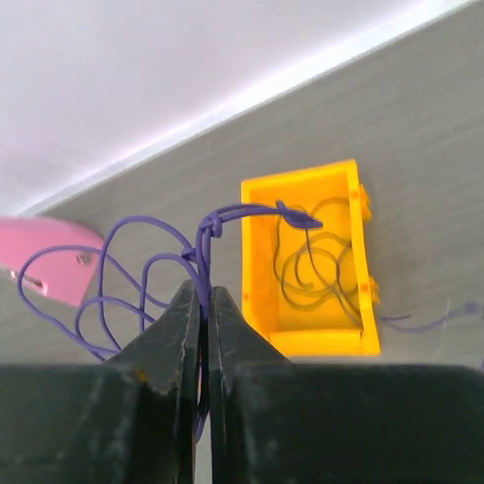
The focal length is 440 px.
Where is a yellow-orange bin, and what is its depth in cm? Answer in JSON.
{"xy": [310, 287], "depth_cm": 47.9}
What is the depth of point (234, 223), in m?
0.55
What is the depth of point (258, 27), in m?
0.49
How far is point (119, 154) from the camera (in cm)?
64.9
